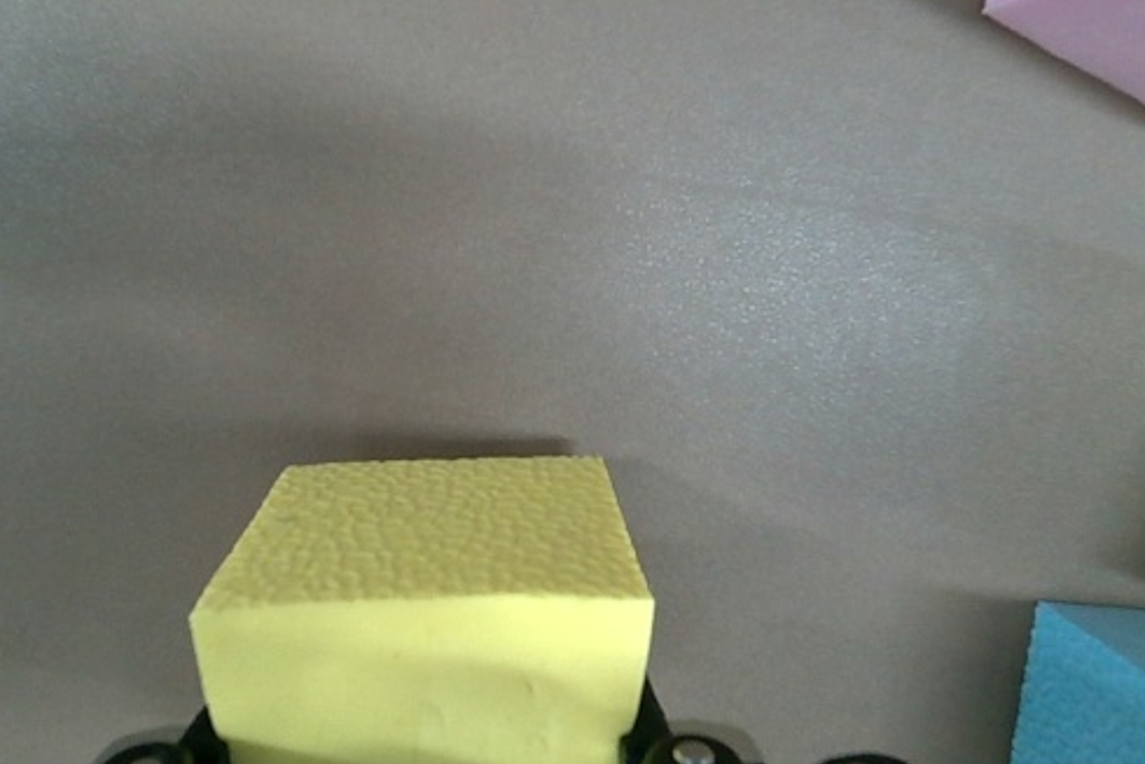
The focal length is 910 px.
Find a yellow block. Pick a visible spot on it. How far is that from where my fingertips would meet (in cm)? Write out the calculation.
Where the fingertips would meet: at (441, 671), depth: about 16.4 cm
Yellow block: at (426, 629), depth: about 11.8 cm
Ahead = object depth - fingertip depth = 11.8 - 16.4 = -4.6 cm
Right of the fingertips: about 0.1 cm
Down from the fingertips: about -2.2 cm
Distance = sqrt(ahead^2 + right^2 + down^2) = sqrt((-4.6)^2 + 0.1^2 + (-2.2)^2) = 5.1 cm
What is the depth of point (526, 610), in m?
0.118
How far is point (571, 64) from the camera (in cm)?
17.4
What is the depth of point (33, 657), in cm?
18.8
